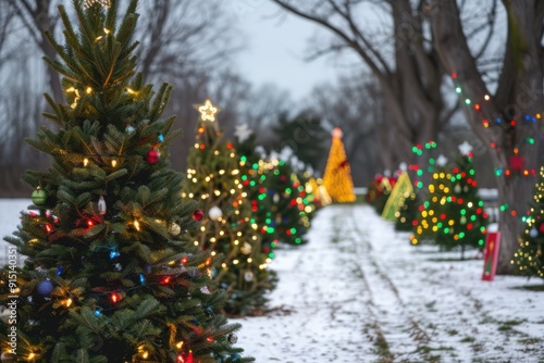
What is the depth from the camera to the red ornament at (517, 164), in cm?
1552.3
